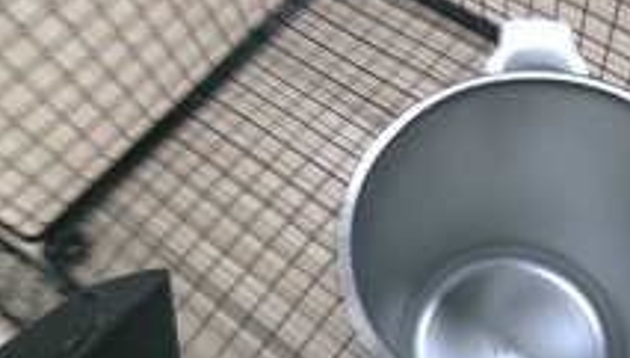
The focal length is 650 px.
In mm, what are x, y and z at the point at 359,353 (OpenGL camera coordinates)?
(17, -66, -239)

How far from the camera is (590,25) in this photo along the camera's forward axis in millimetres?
287

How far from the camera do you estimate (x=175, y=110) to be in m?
0.32

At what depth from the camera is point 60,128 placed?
33.0 centimetres

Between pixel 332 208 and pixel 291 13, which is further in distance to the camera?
pixel 291 13

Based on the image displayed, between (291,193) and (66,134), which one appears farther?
(66,134)

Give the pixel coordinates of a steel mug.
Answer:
(548, 282)

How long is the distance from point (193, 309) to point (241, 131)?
8.5cm

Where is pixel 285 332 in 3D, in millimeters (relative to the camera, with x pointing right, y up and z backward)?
(-11, -60, -251)

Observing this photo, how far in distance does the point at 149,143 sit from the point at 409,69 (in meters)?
0.12

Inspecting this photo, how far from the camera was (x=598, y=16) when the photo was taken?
0.28 m

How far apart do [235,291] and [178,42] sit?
13.6 centimetres

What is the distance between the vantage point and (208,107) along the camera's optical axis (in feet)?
1.04

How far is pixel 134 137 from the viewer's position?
1.041 feet

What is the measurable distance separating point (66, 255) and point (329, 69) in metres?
0.14

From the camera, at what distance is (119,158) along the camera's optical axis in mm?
313

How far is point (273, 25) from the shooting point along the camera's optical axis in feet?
1.09
